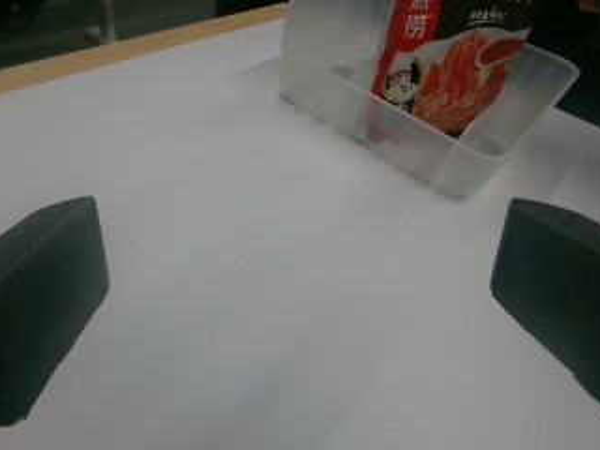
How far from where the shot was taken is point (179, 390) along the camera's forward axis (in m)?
0.201

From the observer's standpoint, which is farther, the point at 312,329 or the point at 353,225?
the point at 353,225

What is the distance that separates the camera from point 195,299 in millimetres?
239

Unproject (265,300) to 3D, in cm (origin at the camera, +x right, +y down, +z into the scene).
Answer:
(-2.2, 4.7, 24.9)

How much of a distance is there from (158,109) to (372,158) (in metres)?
0.200

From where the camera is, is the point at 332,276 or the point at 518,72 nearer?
the point at 332,276

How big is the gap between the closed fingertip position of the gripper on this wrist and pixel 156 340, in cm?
14.4

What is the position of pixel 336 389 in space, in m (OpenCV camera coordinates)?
(0.019, 0.088, 0.220)

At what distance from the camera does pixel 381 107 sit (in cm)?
34.4

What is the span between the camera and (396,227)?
319mm

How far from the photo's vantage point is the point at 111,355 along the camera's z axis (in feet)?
0.671

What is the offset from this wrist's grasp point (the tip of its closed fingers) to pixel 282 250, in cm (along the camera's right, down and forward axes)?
(-1.5, 1.5, 16.7)

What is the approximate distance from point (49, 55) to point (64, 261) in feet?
6.283

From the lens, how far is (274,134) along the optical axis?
14.63 inches

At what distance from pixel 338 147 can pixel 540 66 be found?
0.192 meters

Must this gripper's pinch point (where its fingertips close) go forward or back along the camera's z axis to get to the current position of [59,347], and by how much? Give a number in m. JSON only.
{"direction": "back", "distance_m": 0.044}

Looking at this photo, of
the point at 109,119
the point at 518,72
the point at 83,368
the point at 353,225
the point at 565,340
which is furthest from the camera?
the point at 518,72

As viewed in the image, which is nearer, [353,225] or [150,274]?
[150,274]

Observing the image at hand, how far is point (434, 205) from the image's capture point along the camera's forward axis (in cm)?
34.8

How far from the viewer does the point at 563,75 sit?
1.186ft

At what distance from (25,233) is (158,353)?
0.162 m

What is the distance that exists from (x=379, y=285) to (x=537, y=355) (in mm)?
105

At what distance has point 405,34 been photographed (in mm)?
330

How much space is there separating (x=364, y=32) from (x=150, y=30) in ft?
5.680

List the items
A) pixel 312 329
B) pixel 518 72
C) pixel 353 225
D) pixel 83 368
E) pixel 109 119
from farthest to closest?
pixel 518 72 → pixel 109 119 → pixel 353 225 → pixel 312 329 → pixel 83 368

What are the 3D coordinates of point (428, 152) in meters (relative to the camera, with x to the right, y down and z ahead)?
(0.105, -0.059, 0.341)

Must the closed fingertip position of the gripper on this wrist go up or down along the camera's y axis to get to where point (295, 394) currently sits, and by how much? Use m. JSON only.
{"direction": "down", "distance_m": 0.087}
